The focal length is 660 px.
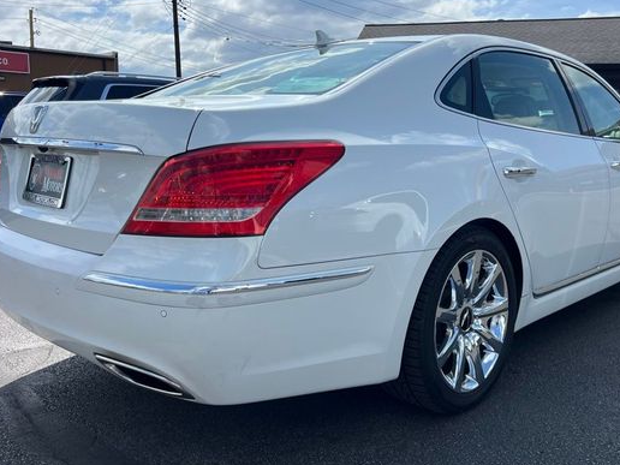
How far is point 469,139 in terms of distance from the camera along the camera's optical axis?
272 centimetres

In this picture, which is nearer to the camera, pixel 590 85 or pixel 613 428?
pixel 613 428

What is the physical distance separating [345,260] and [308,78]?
0.98m

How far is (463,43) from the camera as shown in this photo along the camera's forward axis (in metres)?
2.99

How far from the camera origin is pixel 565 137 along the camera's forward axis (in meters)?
3.39

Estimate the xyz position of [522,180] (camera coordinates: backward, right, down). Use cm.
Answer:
(-293, 95, -23)

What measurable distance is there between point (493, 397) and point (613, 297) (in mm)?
2079

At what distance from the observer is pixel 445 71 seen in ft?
9.15

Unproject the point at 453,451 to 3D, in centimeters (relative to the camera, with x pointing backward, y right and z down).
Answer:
(-253, 55, 84)

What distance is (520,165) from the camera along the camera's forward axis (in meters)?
2.94

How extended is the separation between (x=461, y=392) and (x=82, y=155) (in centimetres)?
177

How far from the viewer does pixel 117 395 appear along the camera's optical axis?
3.06m

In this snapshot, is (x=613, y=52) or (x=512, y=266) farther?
(x=613, y=52)

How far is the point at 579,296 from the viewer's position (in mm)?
3553

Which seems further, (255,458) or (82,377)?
(82,377)

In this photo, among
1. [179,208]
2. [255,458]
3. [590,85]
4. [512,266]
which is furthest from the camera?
[590,85]

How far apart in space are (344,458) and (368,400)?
1.66 ft

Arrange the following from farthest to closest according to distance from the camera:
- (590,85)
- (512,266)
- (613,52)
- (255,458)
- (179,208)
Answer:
(613,52), (590,85), (512,266), (255,458), (179,208)

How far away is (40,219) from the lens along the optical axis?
2559mm

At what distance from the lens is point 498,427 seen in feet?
8.90

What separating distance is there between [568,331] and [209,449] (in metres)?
2.34

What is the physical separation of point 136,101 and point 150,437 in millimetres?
1316

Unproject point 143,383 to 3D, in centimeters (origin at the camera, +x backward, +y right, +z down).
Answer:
(-226, -56, 51)
